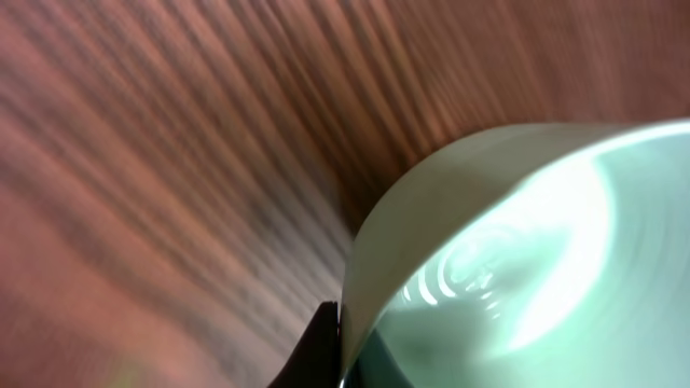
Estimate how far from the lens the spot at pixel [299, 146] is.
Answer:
The camera is 10.4 cm from the spot at pixel [299, 146].
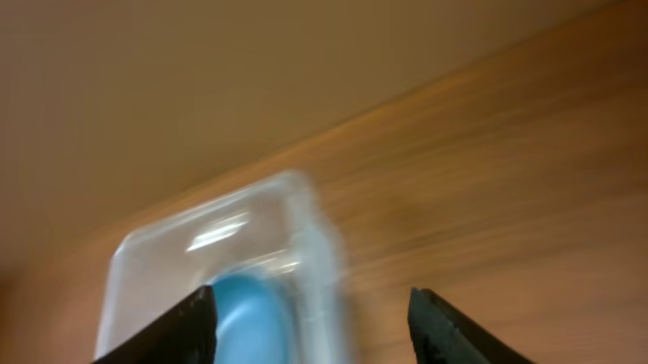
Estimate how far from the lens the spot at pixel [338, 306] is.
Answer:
The camera is 39.9 cm from the spot at pixel [338, 306].
